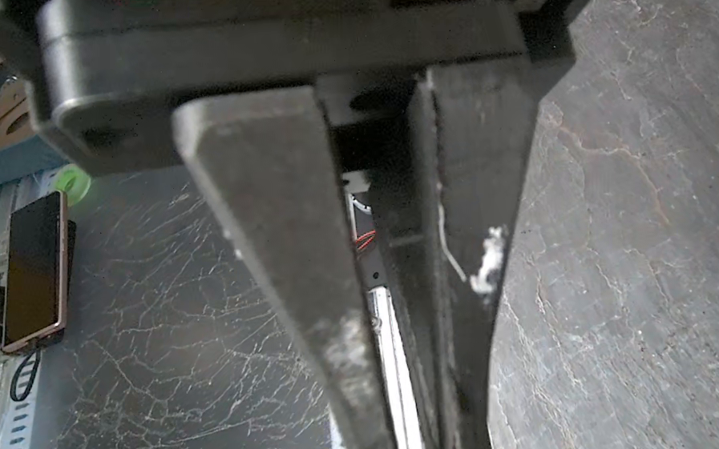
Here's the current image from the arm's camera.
[request] What is the true 3D distance from the point at (691,290) to the point at (150,84)? A rough figure will do.
[reply] The distance is about 42 cm.
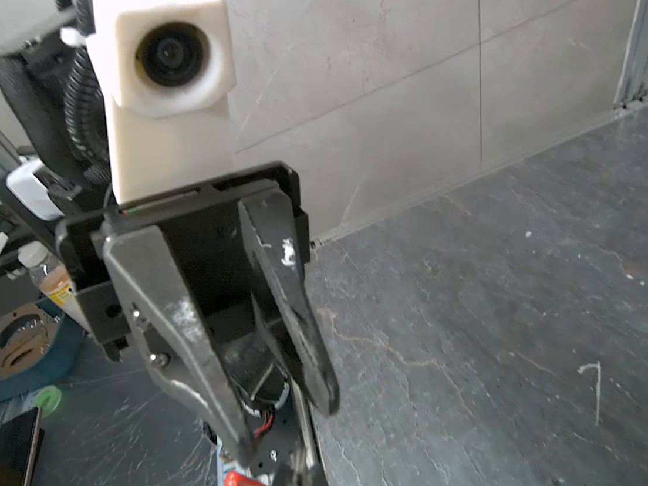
[request] What is the true 3D distance from the point at (591,337) to the point at (101,253)? A rough figure will do.
[reply] The distance is about 53 cm.
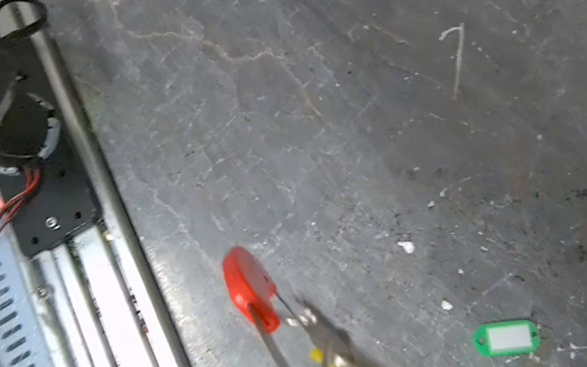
[request] What is the true 3D distance from the point at (71,185) to the point at (436,287)? A rough figure will do.
[reply] The distance is about 32 cm.
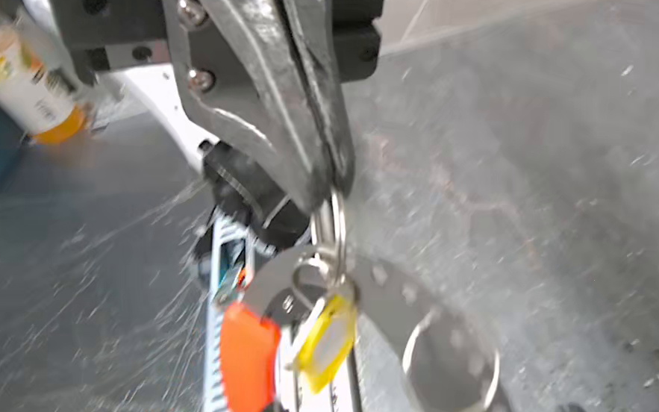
[request] What is the true 3D distance from the point at (141,380) to the point at (616,322)? A rough figure will do.
[reply] The distance is about 42 cm.
